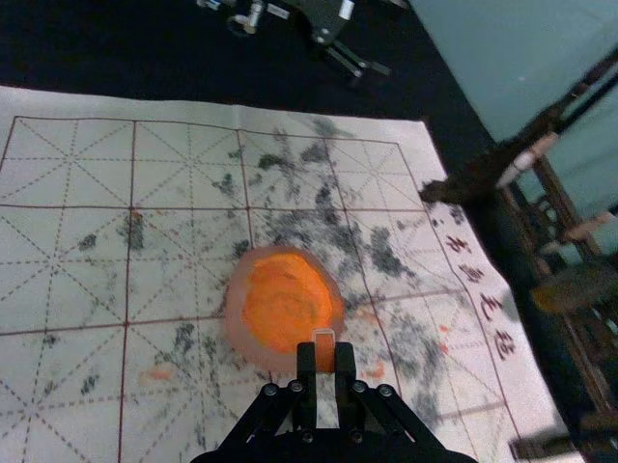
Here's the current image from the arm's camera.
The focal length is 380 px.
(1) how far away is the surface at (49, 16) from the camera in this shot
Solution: 40.7 centimetres
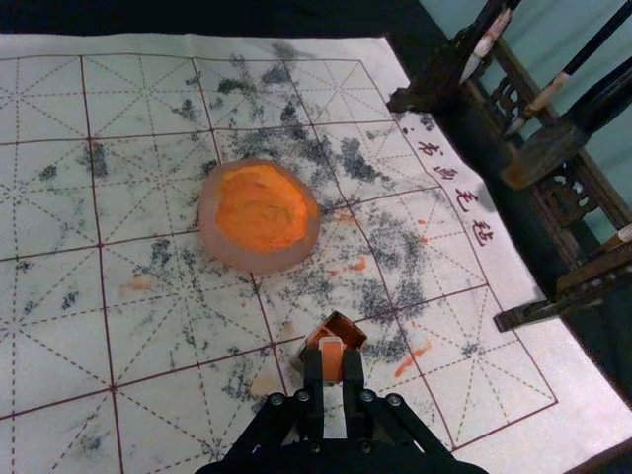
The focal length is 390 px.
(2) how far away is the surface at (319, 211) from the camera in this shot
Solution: 33.2 centimetres
